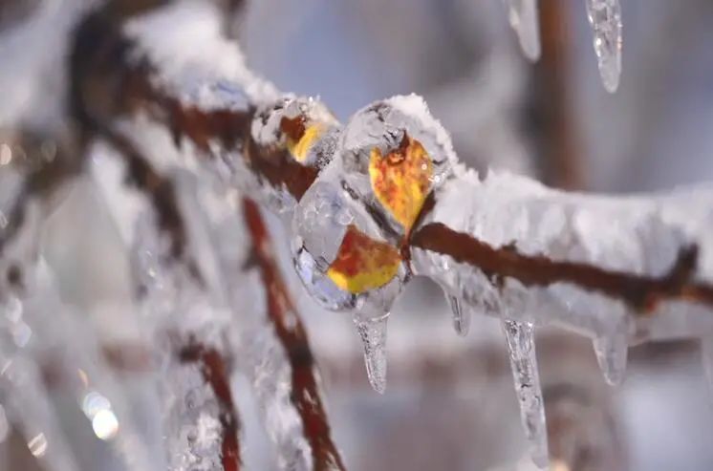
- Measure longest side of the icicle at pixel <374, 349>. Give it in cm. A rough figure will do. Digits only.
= 1
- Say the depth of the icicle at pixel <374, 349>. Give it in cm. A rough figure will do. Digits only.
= 20
